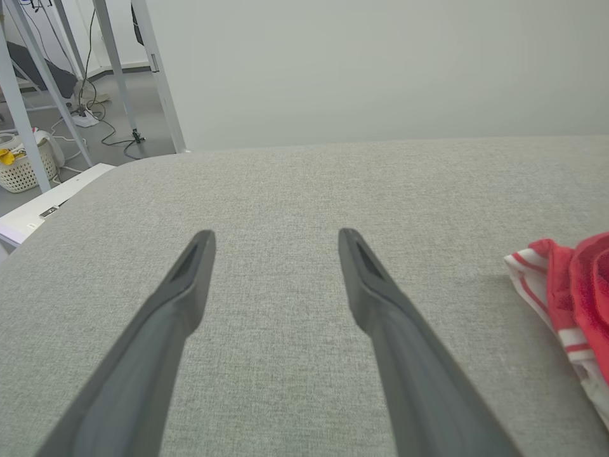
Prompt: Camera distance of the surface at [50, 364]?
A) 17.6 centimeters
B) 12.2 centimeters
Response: A)

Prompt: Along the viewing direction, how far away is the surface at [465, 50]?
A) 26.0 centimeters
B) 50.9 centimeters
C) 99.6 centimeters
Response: B)

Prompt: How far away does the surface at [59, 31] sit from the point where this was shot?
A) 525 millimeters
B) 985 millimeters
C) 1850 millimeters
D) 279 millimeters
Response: C)

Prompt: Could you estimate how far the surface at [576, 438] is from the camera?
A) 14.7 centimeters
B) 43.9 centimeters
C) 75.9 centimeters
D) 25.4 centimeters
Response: A)

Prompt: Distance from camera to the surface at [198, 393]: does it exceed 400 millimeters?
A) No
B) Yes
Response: A)

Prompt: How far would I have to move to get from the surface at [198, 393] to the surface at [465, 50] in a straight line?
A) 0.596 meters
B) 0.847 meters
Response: A)

